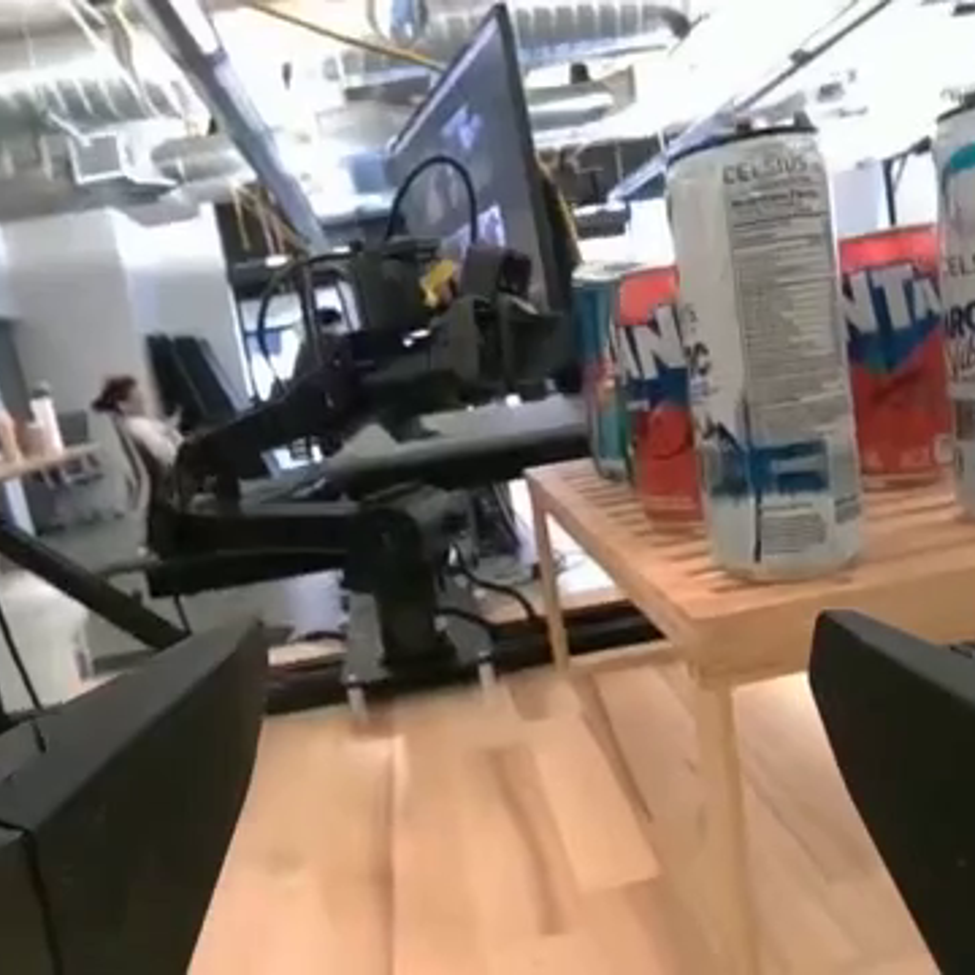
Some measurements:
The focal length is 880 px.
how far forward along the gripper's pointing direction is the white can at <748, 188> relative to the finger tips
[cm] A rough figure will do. It's 22 centimetres.
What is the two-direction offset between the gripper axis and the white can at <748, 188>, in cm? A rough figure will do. Go 8 centimetres right and 5 centimetres up.
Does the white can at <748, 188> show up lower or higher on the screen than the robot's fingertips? The white can at <748, 188> is higher in the photo.
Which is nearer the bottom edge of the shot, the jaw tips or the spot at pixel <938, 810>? The spot at pixel <938, 810> is closer to the bottom edge than the jaw tips.
